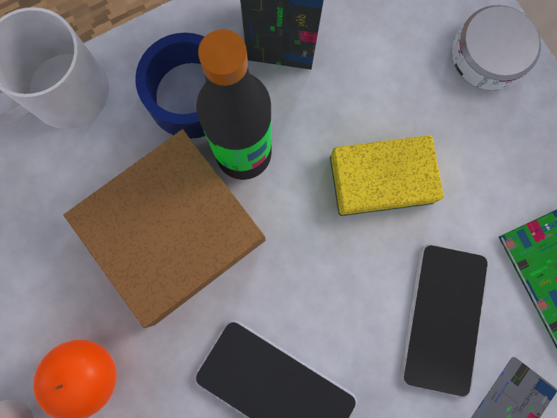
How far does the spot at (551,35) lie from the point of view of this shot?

About 35.1 inches.

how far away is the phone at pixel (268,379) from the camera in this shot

The camera is 19.6 inches from the phone at pixel (268,379).

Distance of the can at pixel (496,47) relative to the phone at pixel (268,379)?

About 16.2 inches.

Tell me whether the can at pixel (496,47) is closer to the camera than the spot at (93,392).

Nope

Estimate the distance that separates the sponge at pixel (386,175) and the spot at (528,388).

Straight line: 10.1 inches.

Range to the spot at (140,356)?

The depth is 20.0 inches.

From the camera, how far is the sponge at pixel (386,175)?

About 20.0 inches.

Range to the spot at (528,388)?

It's roughly 19.9 inches from the lens.

